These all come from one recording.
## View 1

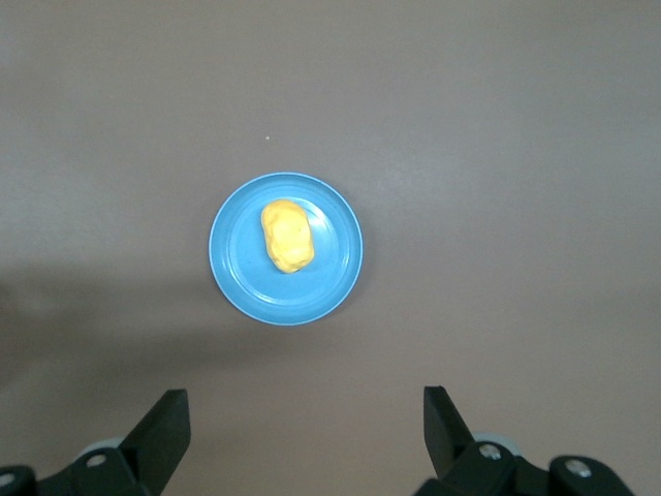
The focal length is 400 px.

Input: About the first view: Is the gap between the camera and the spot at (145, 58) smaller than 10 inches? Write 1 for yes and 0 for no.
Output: 0
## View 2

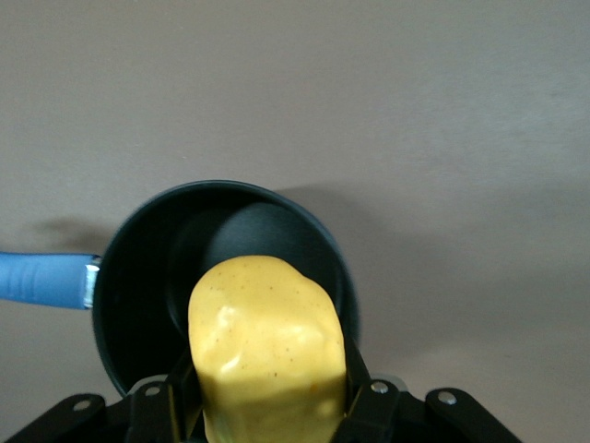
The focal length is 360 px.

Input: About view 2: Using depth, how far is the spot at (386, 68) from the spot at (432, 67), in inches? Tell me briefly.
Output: About 1.4 inches, straight-line.
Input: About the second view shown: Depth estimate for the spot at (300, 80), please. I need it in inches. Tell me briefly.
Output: Close to 11.2 inches.
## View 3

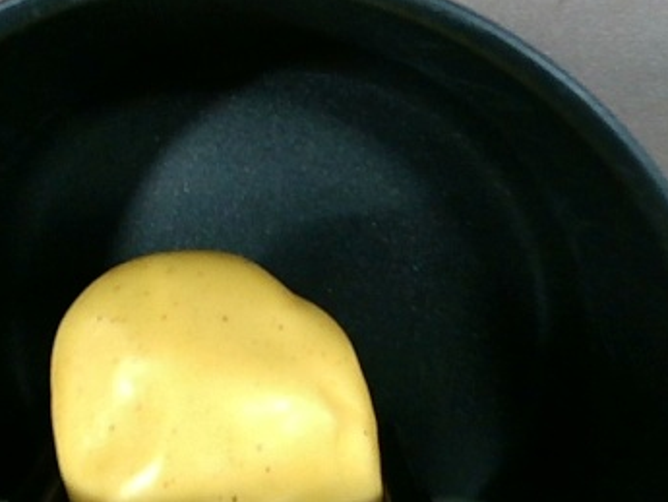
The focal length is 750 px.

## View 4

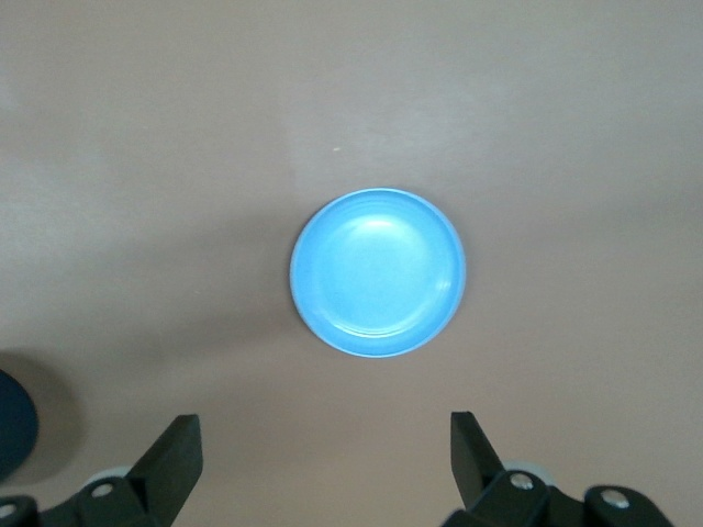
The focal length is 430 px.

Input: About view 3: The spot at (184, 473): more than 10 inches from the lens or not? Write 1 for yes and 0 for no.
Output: 0
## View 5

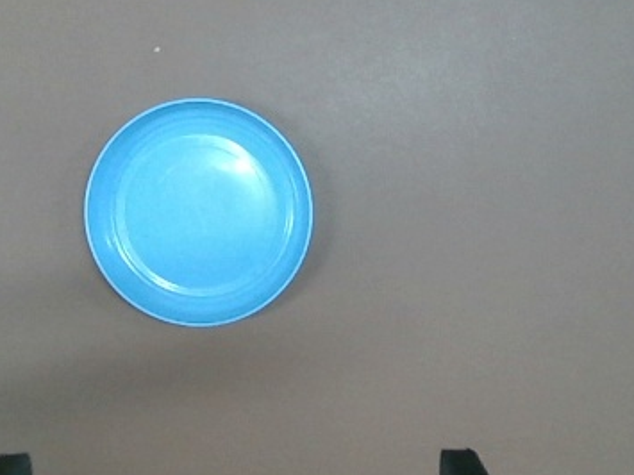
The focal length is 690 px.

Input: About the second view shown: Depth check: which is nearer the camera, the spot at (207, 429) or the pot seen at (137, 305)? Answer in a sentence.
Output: The spot at (207, 429) sits closer.
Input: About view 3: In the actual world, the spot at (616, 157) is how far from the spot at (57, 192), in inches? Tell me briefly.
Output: Looks like 5.7 inches.
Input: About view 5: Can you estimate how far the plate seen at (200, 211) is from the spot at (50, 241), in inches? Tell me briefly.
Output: Roughly 5.5 inches.
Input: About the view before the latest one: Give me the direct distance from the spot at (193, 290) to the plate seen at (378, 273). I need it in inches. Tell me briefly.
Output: approx 8.5 inches
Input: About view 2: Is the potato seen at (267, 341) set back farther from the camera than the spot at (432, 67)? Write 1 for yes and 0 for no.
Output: 0
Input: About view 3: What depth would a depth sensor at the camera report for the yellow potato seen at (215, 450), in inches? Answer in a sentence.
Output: I'd say 4.9 inches.
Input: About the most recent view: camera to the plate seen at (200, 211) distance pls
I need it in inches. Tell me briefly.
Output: Close to 23.9 inches.
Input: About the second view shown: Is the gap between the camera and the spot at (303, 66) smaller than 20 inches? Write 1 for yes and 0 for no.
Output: 1
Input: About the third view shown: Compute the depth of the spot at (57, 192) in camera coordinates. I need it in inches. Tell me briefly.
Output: Approximately 7.7 inches.
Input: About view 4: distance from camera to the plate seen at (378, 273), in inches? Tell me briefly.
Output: Depth: 19.6 inches.
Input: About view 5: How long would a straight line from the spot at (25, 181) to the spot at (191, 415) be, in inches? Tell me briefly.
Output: Best guess: 10.2 inches.
